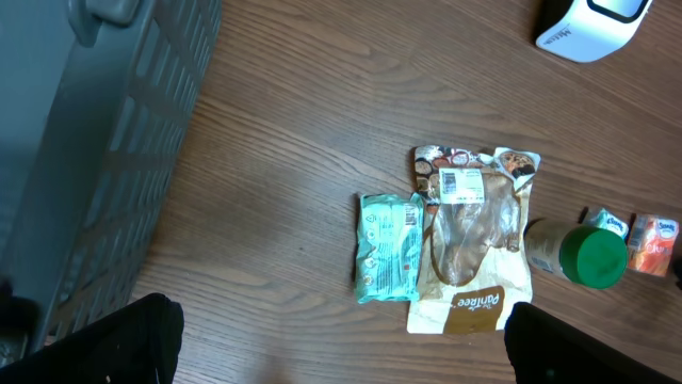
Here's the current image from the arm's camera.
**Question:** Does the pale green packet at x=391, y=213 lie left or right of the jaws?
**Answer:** right

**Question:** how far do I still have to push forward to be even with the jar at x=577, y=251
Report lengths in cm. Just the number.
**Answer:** 23.0

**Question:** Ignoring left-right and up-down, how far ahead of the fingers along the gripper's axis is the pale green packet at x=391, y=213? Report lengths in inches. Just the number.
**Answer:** 10.3

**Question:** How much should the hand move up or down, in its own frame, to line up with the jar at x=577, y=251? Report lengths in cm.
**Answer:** down 14.4

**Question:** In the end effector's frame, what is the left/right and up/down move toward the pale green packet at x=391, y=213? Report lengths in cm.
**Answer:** right 5.4, down 11.6

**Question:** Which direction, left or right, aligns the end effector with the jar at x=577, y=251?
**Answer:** right

